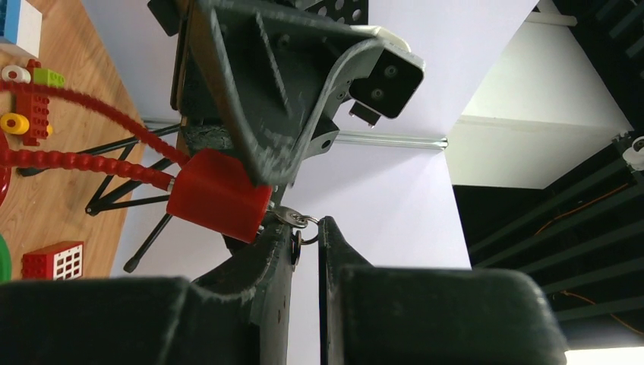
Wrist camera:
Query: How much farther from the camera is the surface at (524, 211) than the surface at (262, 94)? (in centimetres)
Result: Estimated 203.5 cm.
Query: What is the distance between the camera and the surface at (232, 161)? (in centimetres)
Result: The depth is 11.9 cm.
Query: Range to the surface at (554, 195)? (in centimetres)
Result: It's roughly 191.3 cm from the lens.
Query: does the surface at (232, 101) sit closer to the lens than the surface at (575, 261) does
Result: Yes.
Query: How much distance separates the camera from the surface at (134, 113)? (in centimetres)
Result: The surface at (134, 113) sits about 83.5 cm away.
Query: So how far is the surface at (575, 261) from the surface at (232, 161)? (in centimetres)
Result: 223.9 cm
